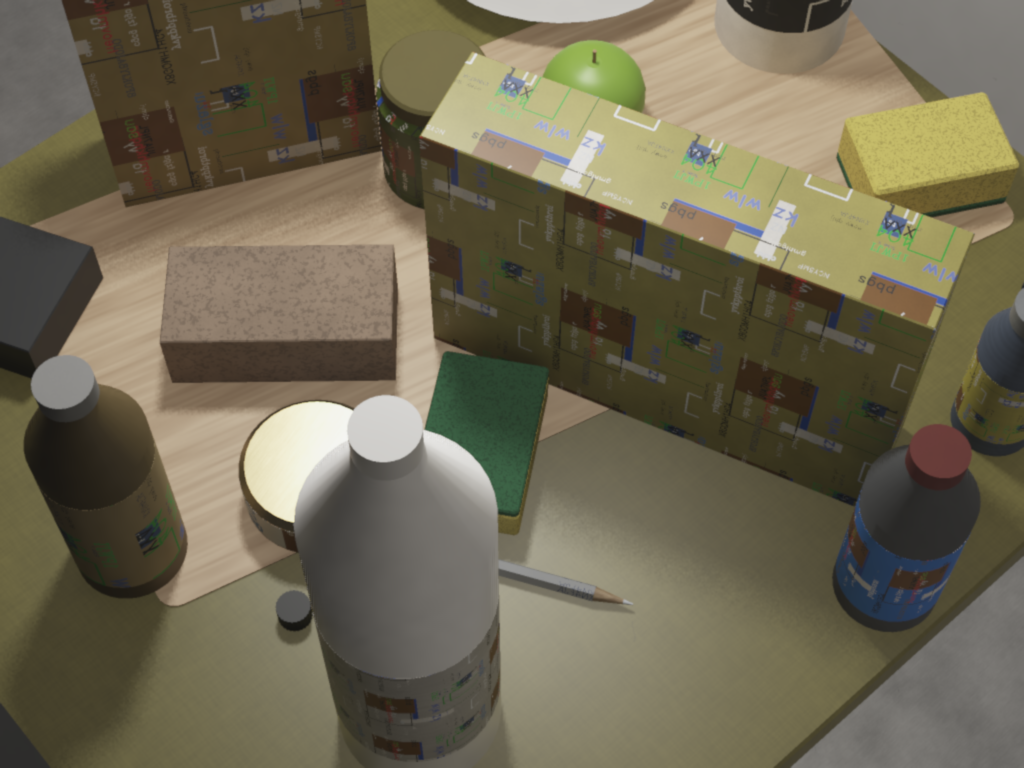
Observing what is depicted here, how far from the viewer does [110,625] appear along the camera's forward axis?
3.344ft

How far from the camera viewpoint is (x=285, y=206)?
1.162 meters

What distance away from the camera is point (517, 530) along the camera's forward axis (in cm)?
103.9

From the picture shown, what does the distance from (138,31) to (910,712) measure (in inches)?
42.07

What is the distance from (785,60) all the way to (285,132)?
0.330 metres

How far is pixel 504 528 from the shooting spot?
103.8 cm

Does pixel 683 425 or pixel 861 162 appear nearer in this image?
pixel 683 425

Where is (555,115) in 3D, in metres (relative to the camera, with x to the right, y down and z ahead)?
(0.022, -0.138, 0.948)

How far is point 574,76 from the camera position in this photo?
3.733 ft

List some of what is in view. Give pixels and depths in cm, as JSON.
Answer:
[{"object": "cap", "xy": [294, 610], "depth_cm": 101.0}, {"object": "box", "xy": [280, 313], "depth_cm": 106.5}]

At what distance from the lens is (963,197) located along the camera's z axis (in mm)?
1144

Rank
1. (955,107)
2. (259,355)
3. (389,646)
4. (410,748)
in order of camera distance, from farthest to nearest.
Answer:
1. (955,107)
2. (259,355)
3. (410,748)
4. (389,646)

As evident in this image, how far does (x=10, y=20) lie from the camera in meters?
2.201

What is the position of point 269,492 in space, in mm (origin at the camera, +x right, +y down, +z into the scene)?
(-134, 60, 1020)

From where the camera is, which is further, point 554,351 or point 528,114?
point 554,351

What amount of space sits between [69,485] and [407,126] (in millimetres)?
313

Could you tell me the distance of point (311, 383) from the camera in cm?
109.6

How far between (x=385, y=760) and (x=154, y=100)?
0.412 metres
